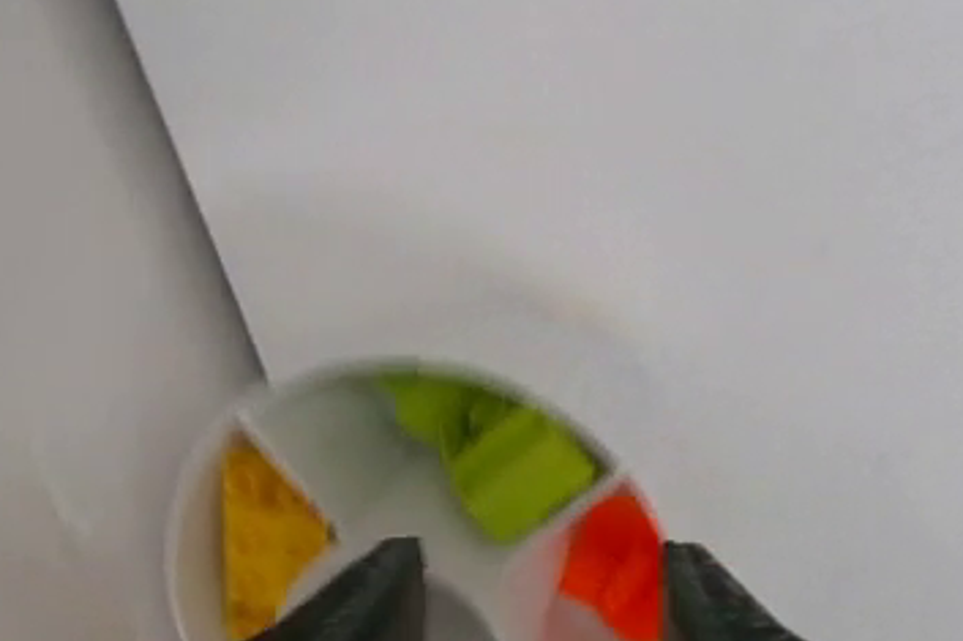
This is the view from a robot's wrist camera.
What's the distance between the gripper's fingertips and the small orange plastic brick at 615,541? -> 7 in
